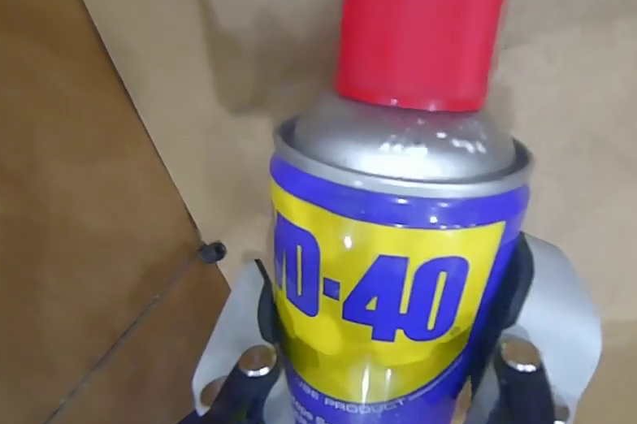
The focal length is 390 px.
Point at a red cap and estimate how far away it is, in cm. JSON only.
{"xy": [422, 10], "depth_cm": 7.0}
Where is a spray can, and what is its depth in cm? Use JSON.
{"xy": [400, 196], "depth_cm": 7.3}
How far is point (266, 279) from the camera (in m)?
0.111
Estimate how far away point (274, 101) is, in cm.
12.6
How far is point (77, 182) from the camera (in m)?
0.107
